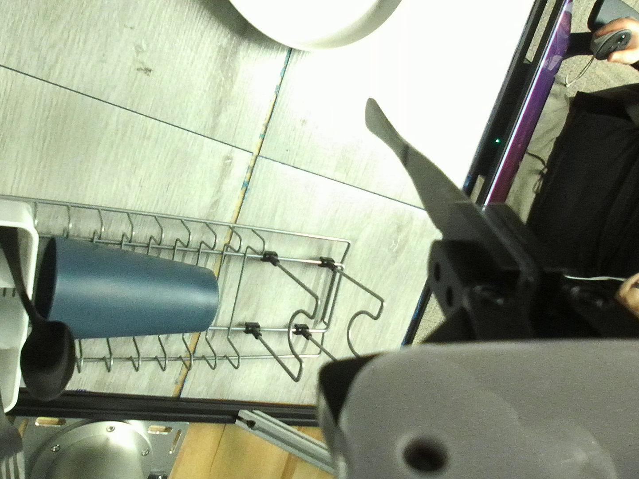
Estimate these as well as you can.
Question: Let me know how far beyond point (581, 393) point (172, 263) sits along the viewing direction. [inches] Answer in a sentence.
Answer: My estimate is 14.6 in.

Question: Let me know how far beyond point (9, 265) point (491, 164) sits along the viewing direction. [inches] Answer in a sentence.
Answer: My estimate is 13.2 in.

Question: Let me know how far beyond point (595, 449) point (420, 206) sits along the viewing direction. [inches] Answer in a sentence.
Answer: My estimate is 22.9 in.

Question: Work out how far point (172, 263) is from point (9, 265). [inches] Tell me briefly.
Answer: Somewhere around 5.4 in.

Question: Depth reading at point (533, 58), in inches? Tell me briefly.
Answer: 26.1 in.

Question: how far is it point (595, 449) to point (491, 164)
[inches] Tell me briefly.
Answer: Looks like 26.1 in.

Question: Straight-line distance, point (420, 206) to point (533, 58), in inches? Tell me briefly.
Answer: ~9.9 in

